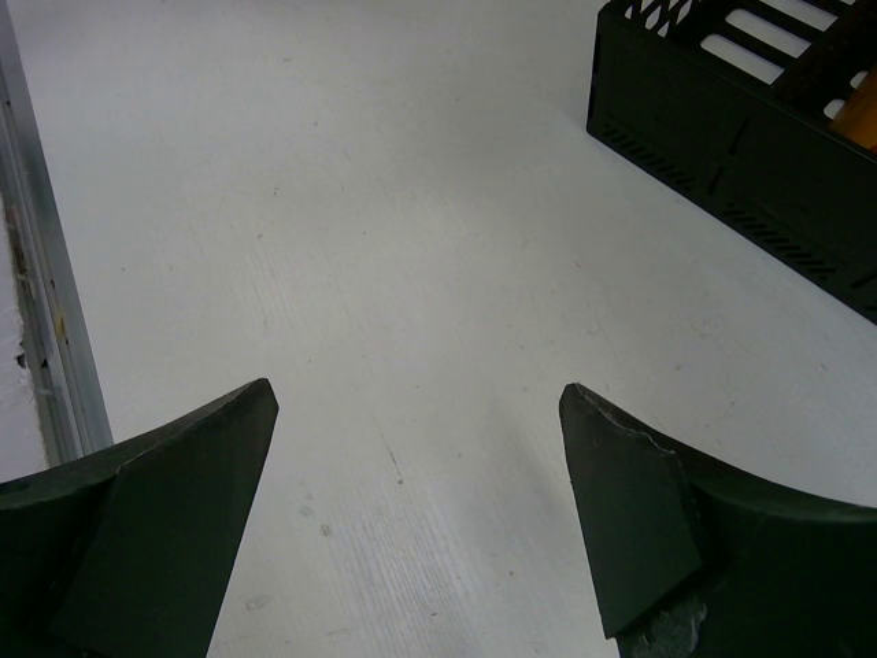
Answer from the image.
Question: how far do the fingers have to go forward to get to the metal rail at (48, 315)
(Unit: inches)
Answer: 6.8

Question: Compute the lateral displacement of the metal rail at (48, 315) from the center of the fingertips. (Unit: inches)
Answer: 11.0 left

